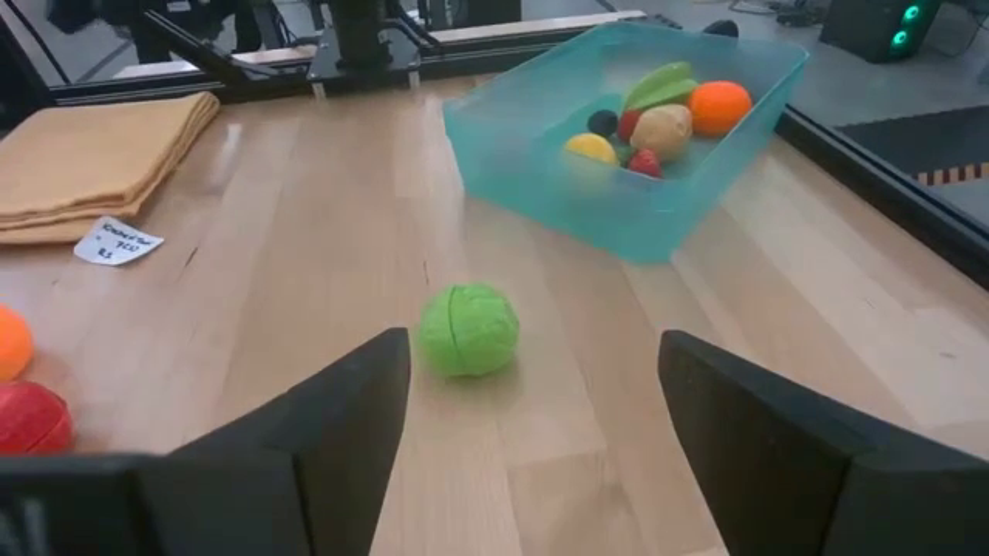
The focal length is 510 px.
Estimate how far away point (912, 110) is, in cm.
212.0
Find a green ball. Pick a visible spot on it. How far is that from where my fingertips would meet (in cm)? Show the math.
Where the fingertips would meet: at (541, 358), depth ≈ 10.9 cm
Green ball: at (469, 325), depth ≈ 24.6 cm
Forward = object depth - fingertip depth = 24.6 - 10.9 = 13.7 cm
Right of the fingertips ≈ -2.2 cm
Down from the fingertips ≈ 0.7 cm
Straight-line distance = sqrt(forward^2 + right^2 + down^2) = sqrt(13.7^2 + (-2.2)^2 + 0.7^2) = 13.9 cm
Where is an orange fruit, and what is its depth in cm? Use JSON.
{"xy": [719, 102], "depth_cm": 41.9}
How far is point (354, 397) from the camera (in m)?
0.072
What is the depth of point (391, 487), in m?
0.221
